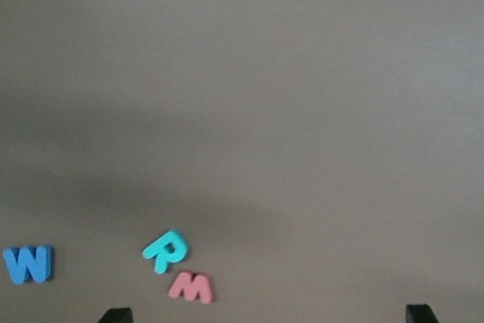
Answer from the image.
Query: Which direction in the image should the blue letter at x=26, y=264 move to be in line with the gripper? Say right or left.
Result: right
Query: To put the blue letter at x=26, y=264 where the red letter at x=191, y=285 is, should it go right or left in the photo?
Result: right
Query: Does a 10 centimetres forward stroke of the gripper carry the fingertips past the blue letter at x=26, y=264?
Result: Nope
